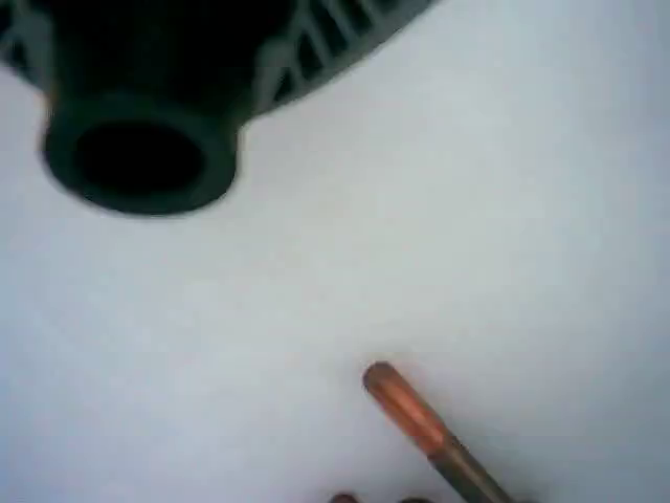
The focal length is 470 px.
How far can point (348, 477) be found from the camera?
20.1cm

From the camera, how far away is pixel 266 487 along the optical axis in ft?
0.643
